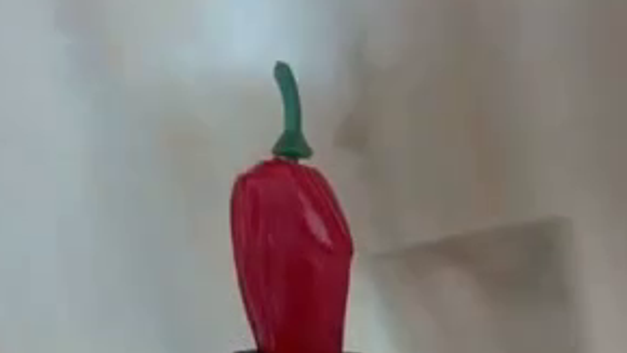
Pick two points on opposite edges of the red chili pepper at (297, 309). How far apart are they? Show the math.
Physical size ≈ 1.3 cm
Edge pixels: (250, 317), (344, 303)
Size in pixels = √((344 − 250)² + (317 − 303)²) = 95 px
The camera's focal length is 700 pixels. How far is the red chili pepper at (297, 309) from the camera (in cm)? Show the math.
Depth = focal length × physical size / size in pixels = 700 × 1.3 / 95 = 9.6 cm
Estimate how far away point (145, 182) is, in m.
0.146
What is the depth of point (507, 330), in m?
0.140
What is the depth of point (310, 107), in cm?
13.4
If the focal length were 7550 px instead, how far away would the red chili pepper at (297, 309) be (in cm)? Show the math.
Depth = focal length × physical size / size in pixels = 7550 × 1.3 / 95 = 103.3 cm
